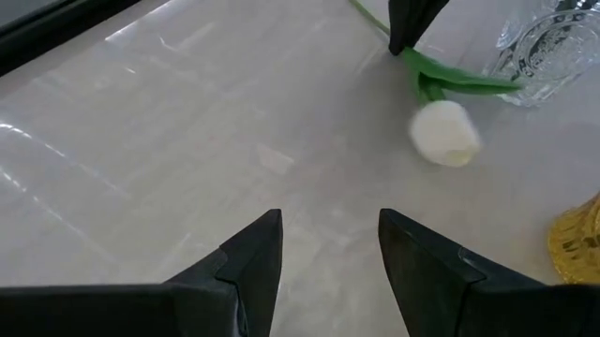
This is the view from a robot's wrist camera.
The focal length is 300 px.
Q: left or right of the jaws: the white bud near (445, 134)
A: To reach the white bud near (445, 134), the hand has to go right.
Q: on the wrist cam picture how far up or down is the white bud near (445, 134) from where the fingers aim
A: In the wrist view, the vertical jog that puts the tool tip in line with the white bud near (445, 134) is 11 mm up.
Q: Give me the range from the camera to the white bud near (445, 134).
A: The depth of the white bud near (445, 134) is 198 mm.
